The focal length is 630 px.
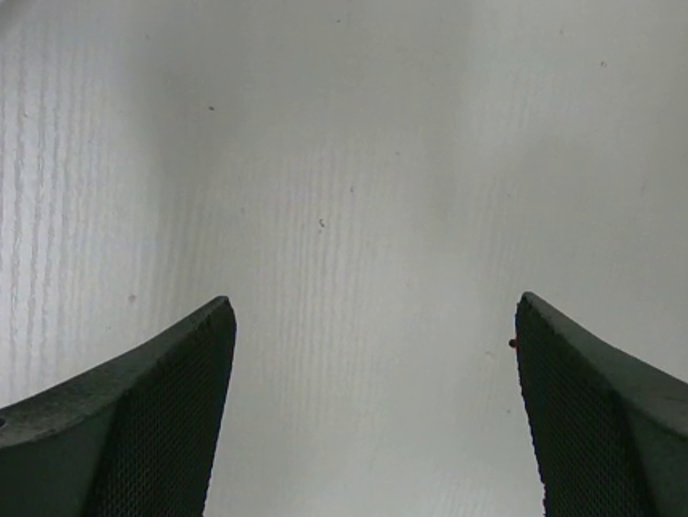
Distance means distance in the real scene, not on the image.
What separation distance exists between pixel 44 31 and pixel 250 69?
74mm

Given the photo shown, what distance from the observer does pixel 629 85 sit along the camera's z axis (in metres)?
0.30

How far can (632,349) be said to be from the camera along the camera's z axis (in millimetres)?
361

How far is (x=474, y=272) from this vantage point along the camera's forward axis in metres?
0.31

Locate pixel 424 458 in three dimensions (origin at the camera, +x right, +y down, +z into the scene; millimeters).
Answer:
(43, 107, 338)

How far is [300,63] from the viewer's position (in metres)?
0.25

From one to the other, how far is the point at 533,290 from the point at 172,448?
9.96 inches

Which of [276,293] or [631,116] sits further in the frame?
[631,116]

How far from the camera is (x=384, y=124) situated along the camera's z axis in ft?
0.89

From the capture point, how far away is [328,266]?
0.28 metres

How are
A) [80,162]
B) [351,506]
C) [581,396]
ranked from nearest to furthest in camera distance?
[581,396]
[80,162]
[351,506]

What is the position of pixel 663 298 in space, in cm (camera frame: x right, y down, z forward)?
(18.6, 2.3, 35.6)

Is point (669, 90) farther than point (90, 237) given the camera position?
Yes

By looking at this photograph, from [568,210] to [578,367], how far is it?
23.5 centimetres

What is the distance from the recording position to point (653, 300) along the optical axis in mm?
355

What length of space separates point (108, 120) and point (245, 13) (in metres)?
0.07

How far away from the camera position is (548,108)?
0.967 ft

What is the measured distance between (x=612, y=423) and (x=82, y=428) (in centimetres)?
6.9

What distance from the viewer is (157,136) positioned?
0.807 feet

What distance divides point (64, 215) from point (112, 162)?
0.090 ft

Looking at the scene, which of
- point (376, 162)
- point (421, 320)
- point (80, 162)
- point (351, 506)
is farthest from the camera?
point (351, 506)

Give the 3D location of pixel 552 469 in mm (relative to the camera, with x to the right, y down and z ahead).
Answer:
(40, 40, 119)
